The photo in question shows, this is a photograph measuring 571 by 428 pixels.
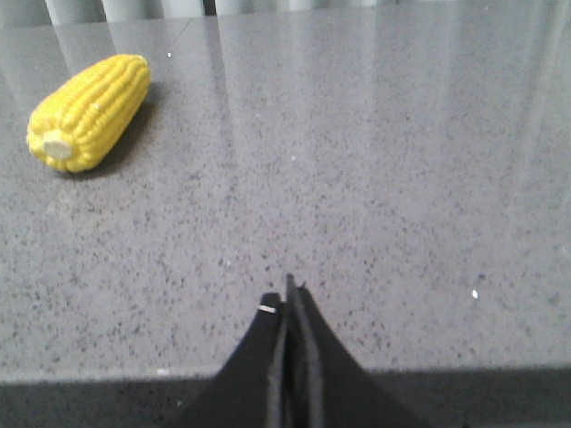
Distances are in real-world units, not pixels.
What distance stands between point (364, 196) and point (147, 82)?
9.12 inches

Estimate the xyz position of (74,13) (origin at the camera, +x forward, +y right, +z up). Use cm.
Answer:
(70.4, -33.2, 31.6)

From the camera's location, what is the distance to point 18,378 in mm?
173

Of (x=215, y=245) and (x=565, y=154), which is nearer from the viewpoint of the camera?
(x=215, y=245)

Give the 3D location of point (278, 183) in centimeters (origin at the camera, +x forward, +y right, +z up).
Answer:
(27.7, -0.4, 1.9)

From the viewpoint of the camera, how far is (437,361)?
0.559ft

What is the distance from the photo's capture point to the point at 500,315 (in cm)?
18.6

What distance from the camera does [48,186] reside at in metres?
0.289

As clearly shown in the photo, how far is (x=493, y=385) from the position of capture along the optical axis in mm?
170

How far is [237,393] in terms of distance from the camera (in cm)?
7.2

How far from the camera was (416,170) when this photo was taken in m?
0.280

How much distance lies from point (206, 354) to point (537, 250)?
0.158 m

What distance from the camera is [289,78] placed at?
435 mm

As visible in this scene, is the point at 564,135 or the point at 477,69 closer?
the point at 564,135

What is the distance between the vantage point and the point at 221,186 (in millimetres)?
278

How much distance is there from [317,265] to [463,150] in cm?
14.7

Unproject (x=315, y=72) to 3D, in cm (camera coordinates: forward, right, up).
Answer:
(44.3, 2.9, 14.0)

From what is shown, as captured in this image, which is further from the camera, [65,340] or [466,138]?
[466,138]

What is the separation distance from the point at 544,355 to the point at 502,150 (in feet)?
0.531

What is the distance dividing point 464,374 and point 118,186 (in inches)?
8.67

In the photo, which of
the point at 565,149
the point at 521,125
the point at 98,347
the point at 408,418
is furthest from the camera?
the point at 521,125

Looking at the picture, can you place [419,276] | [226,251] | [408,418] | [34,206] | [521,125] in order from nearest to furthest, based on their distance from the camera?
[408,418], [419,276], [226,251], [34,206], [521,125]
